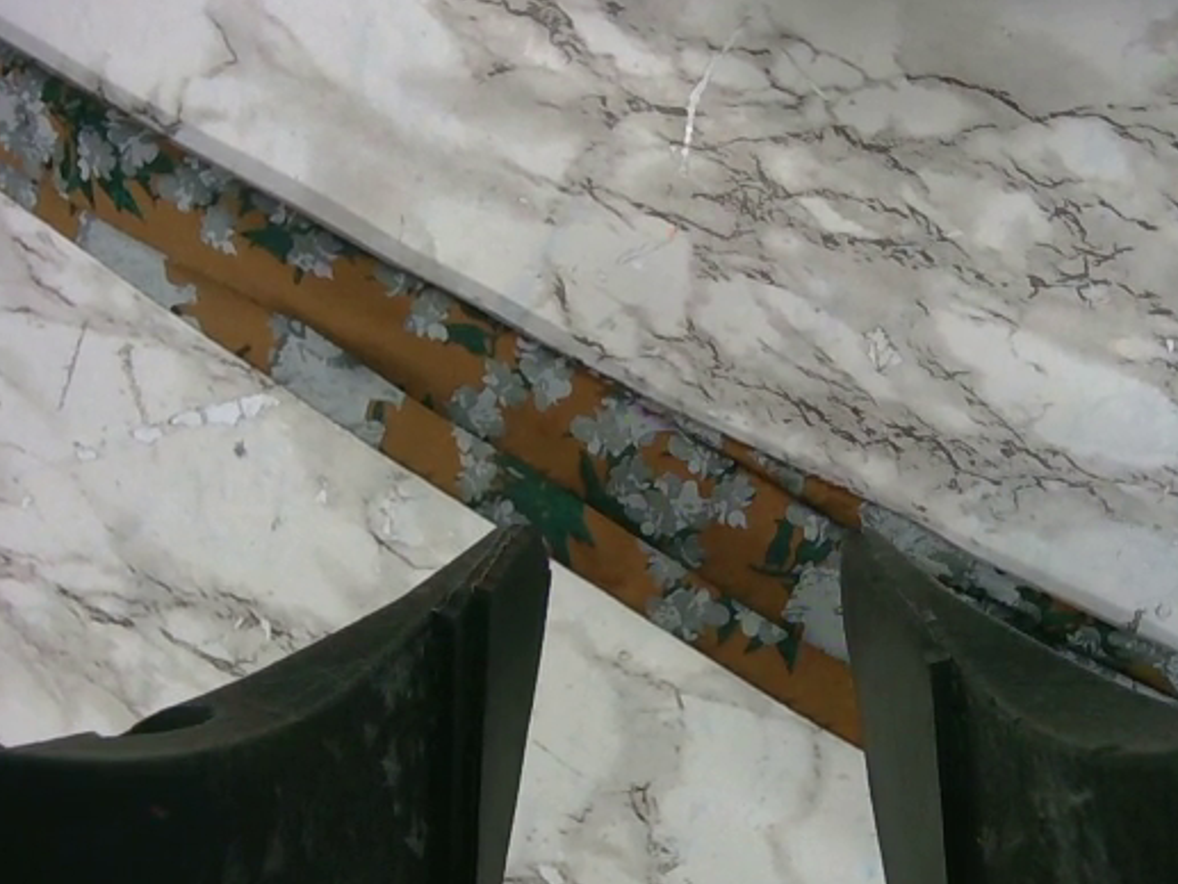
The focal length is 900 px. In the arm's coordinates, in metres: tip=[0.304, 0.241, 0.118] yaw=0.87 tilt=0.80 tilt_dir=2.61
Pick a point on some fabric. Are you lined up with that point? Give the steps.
Fabric: pixel (707, 536)
Spot straight below the gripper: (765, 472)
Offset right in the picture ≈ -0.016 m
Offset up in the picture ≈ -0.017 m
Picture right, in the arm's axes = (cos(yaw), sin(yaw)) = (cos(0.87), sin(0.87)) = (0.645, 0.764)
Picture up, in the arm's axes = (-sin(yaw), cos(yaw)) = (-0.764, 0.645)
Move = offset right × picture right + offset up × picture up = -0.016 × (0.645, 0.764) + (-0.017) × (-0.764, 0.645) = (0.003, -0.023) m
Target = tip + move = (0.304, 0.241) + (0.003, -0.023) = (0.307, 0.218) m
Length of the move = √(0.003² + (-0.023)²) = 0.023 m
Lined up (within 0.02 m)? 0.023 ≥ 0.02, so no
